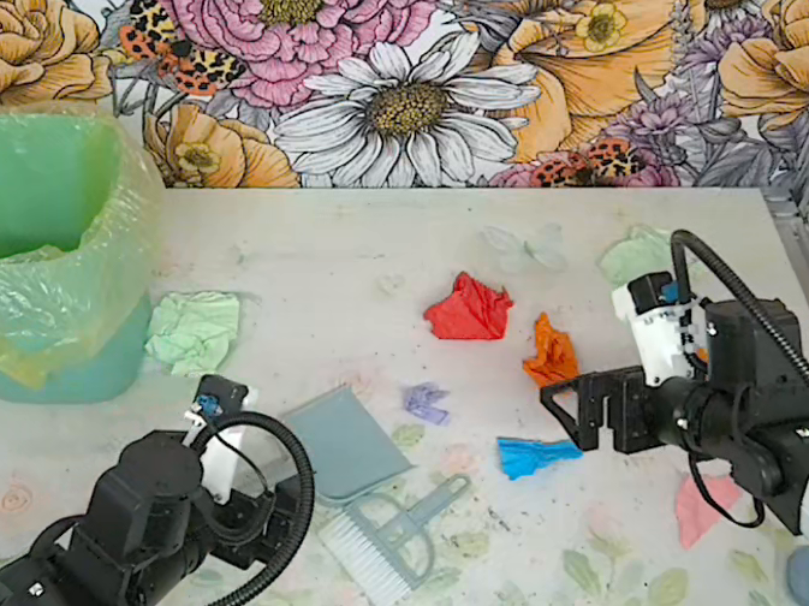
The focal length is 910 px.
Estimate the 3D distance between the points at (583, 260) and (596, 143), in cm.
17.1
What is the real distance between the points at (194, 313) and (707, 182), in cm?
73.6
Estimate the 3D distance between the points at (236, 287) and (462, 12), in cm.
42.4
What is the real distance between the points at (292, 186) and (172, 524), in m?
0.735
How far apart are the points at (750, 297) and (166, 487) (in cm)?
39.2
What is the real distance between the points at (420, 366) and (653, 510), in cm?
29.3
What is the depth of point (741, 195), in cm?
126.5
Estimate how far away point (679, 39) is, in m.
1.096
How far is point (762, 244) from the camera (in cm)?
119.4
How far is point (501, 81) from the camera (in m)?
1.135
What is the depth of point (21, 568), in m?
0.580
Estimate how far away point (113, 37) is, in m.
1.079
